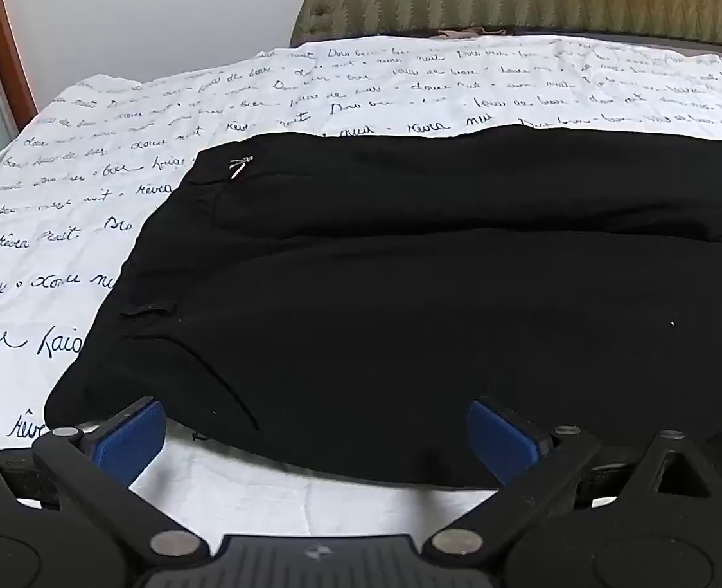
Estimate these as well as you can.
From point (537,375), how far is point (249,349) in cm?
13.7 cm.

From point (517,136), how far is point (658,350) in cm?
23.4 cm.

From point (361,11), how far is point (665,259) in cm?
99.4 cm.

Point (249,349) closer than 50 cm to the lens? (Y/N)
Y.

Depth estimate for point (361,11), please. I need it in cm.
99.5 cm.

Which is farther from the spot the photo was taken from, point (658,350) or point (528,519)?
Point (658,350).

